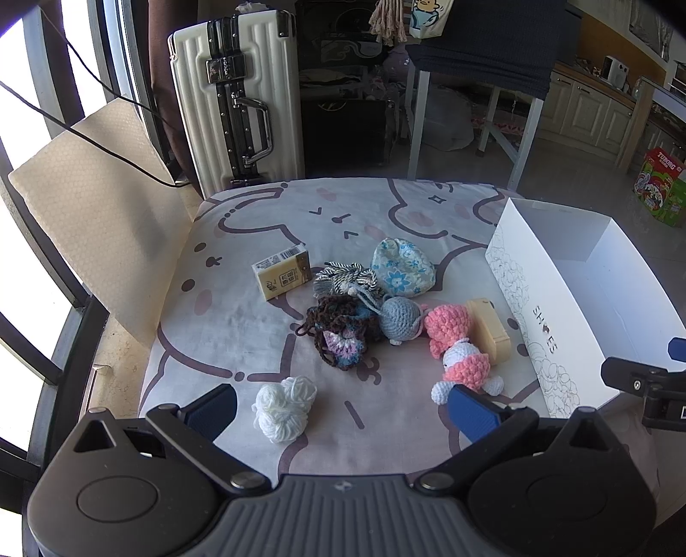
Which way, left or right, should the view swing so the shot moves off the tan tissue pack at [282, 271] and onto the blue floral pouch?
right
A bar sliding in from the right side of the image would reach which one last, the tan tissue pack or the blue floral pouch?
the tan tissue pack
